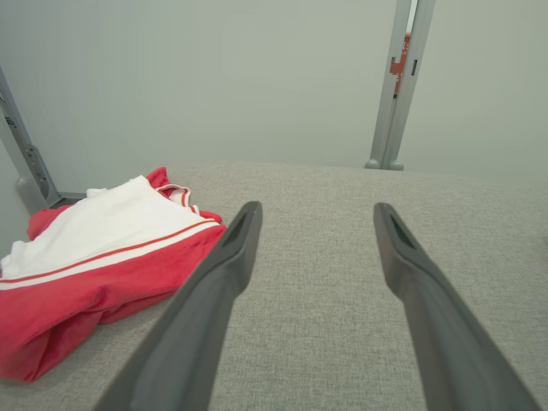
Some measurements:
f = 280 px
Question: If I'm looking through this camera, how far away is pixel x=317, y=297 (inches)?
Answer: 8.7 inches

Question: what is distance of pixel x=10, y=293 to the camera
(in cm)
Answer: 18.5 centimetres

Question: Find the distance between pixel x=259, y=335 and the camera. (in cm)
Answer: 19.9 centimetres

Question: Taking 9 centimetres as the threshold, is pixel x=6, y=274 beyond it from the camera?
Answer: yep

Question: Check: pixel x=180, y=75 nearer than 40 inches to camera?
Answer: yep

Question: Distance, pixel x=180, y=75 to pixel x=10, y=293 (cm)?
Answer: 62.5 centimetres

